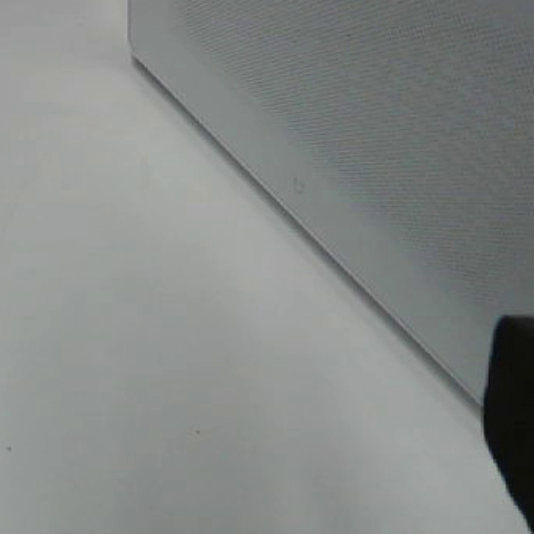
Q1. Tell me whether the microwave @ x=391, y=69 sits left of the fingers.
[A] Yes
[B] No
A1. B

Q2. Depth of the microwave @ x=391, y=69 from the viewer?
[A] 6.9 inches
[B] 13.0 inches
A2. B

